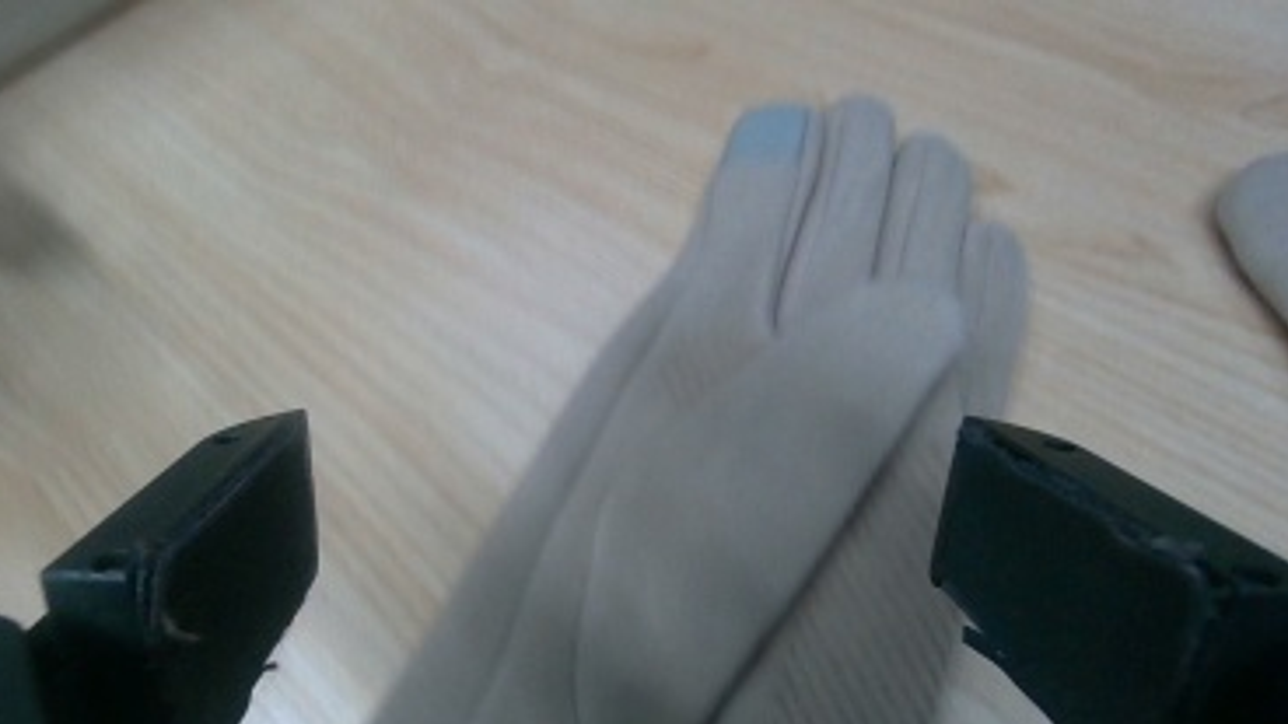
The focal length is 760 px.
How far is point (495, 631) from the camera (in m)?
0.15
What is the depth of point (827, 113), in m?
0.19
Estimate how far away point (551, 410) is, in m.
0.17
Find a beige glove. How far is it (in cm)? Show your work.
Position in the image: (670, 680)
Edges: (550, 437), (937, 675)
Size in pixels = √((937 - 550)² + (675 - 437)²) = 454 px
Physical size ≈ 8.8 cm
Distance from the camera = focal length · physical size / size in pixels = 760 · 8.8 / 454 = 14.7 cm
